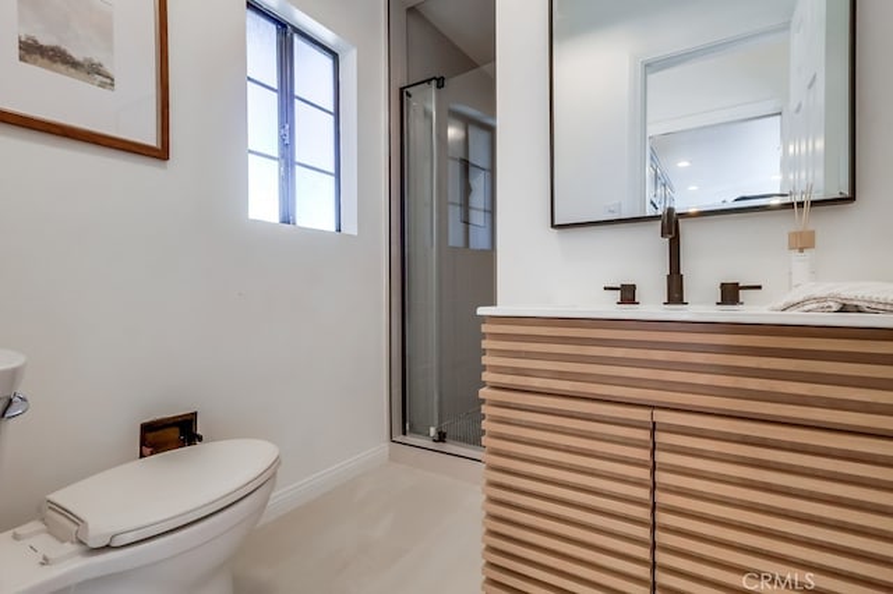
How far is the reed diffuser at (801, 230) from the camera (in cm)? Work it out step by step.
Endpoints: (801, 190), (801, 285)
Physical size: about 24.9 cm
Size in pixels = 285 - 190 = 95 px
Focal length: about 430 px
Distance from the camera = focal length * physical size / size in pixels = 430 * 24.9 / 95 = 112.7 cm
